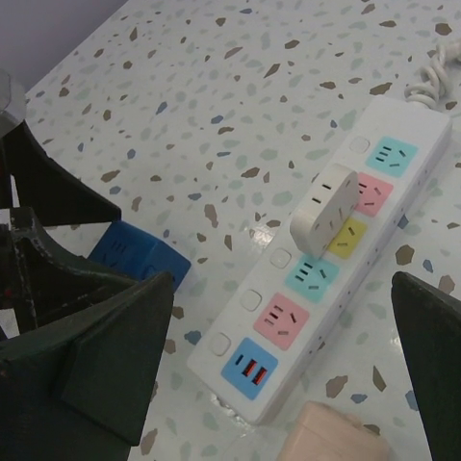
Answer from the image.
(1) Which side of the plug near (x=331, y=198) do I nudge, right or left, so it ends up closer to the middle of the image?
Solution: Right
(2) In this photo, which edge of the power strip near (x=252, y=355) faces toward the plug near (x=331, y=198): right or left?
Solution: Right
